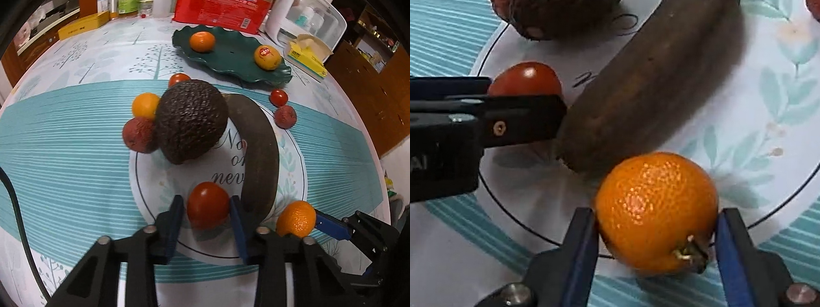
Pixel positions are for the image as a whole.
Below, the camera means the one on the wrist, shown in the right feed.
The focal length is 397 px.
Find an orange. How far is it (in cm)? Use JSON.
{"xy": [656, 210], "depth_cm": 10.7}
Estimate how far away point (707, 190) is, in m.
0.115
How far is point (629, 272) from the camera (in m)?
0.134
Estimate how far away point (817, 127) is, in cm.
15.2
